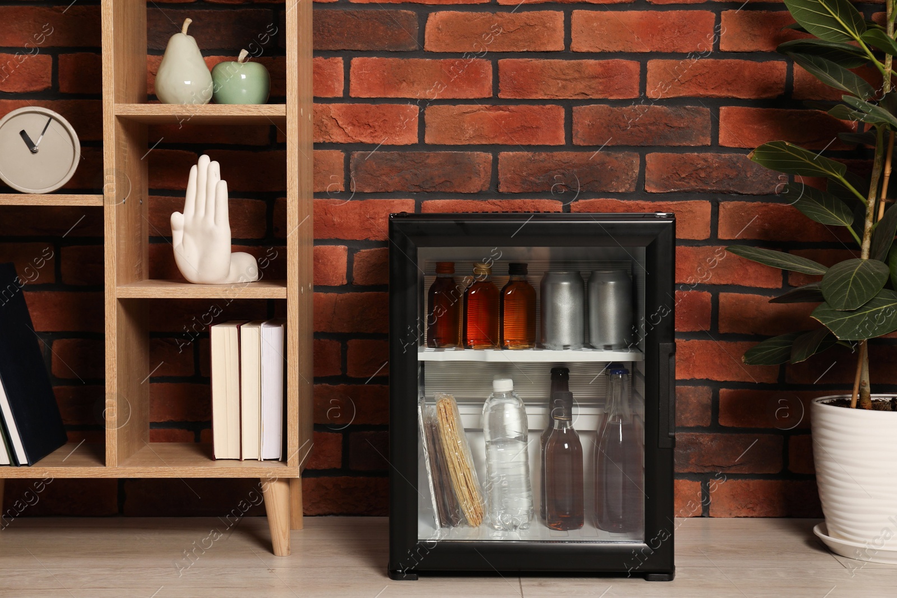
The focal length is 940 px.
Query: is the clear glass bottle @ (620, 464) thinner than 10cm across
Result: yes
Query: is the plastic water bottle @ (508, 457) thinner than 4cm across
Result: no
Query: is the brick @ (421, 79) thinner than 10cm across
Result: yes
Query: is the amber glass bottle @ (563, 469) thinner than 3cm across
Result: no
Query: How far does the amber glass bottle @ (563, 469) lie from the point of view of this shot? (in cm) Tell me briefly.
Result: From where the picture was taken, the amber glass bottle @ (563, 469) is about 139.8cm away.
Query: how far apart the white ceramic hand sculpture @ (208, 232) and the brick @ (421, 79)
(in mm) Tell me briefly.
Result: Between the white ceramic hand sculpture @ (208, 232) and the brick @ (421, 79), the distance is 453mm.
